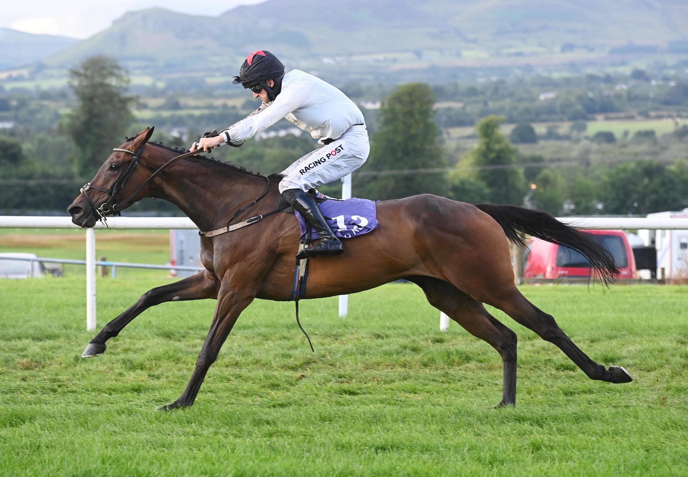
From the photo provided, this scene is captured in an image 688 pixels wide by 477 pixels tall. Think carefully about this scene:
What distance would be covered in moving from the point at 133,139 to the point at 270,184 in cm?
105

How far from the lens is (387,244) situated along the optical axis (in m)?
5.78

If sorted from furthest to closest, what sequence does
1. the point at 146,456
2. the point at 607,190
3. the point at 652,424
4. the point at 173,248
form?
1. the point at 607,190
2. the point at 173,248
3. the point at 652,424
4. the point at 146,456

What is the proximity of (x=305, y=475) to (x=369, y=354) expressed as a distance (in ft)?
10.6

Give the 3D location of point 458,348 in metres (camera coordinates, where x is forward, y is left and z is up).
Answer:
(7.37, -1.05, -1.00)

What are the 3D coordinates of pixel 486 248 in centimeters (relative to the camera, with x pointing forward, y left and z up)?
(577, -102, -7)

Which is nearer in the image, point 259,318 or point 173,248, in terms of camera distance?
point 259,318

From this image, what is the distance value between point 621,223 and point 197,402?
4.54 metres

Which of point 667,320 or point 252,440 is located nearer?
point 252,440

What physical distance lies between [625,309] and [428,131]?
70647 mm

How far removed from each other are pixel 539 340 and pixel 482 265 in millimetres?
2329

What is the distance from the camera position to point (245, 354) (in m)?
7.29

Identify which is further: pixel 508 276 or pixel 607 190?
pixel 607 190

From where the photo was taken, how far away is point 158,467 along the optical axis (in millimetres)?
4141

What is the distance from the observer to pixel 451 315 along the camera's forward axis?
6168 mm

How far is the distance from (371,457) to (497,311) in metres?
5.00

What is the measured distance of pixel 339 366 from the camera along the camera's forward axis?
698 centimetres

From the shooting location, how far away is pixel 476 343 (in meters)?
7.63

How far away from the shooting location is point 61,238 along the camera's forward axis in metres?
58.2

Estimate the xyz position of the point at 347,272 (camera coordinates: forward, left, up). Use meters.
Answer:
(5.80, -0.02, -0.25)

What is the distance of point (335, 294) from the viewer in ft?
19.5

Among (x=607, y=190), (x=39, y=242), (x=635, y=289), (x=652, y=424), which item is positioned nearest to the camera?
(x=652, y=424)

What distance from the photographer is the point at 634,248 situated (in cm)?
2084
